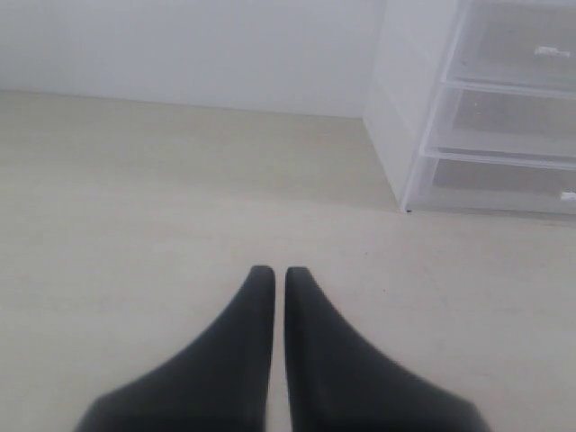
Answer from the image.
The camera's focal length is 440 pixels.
Under 48 cm from the camera, pixel (135, 313)?
Yes.

What distance separates pixel (220, 310) from the camera? Use a full sentence.
The scene depth at pixel (220, 310) is 34.2 cm.

For this image, determine the depth of pixel (121, 38). Use a full sentence.
Relative to the camera, pixel (121, 38) sits at a depth of 60.8 cm.

Tell me the distance between pixel (220, 310) and pixel (135, 313). Use a full sentence.
The straight-line distance between pixel (220, 310) and pixel (135, 313) is 6.3 cm.

Quick sanity check: pixel (420, 272) more than 20 cm out from the camera?
Yes.

What's the distance from my viewpoint to pixel (543, 66)? Use a full sentence.
Seen from the camera, pixel (543, 66) lies at a depth of 40.3 cm.

